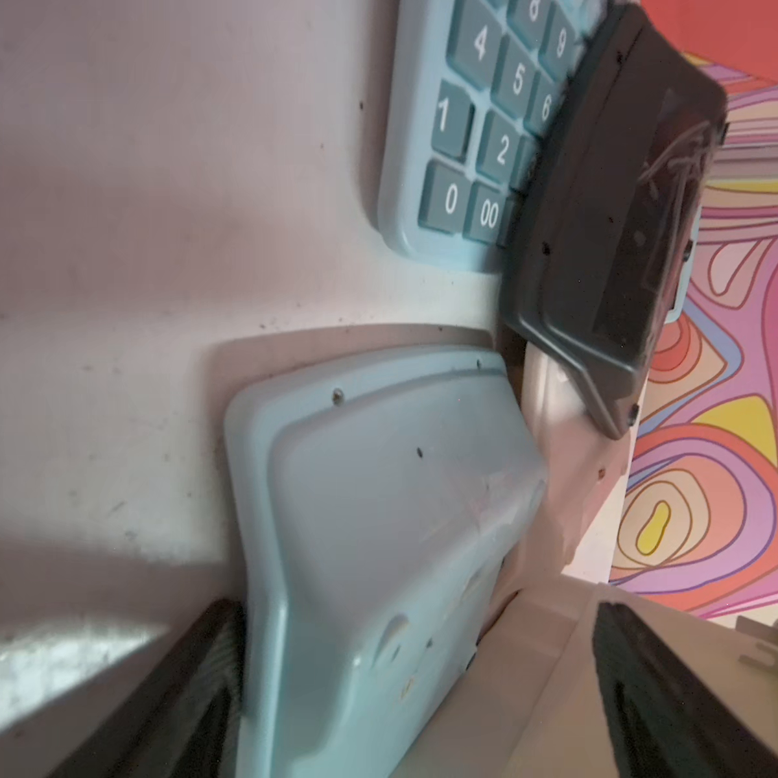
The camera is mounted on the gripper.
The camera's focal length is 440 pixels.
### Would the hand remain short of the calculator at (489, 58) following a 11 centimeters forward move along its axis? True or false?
False.

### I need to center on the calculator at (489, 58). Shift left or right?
right

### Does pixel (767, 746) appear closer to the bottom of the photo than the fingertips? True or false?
True.

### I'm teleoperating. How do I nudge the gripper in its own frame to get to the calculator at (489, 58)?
1.2 centimeters to the right, 10.7 centimeters up, 7.0 centimeters forward.

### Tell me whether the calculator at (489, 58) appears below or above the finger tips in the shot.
Above.

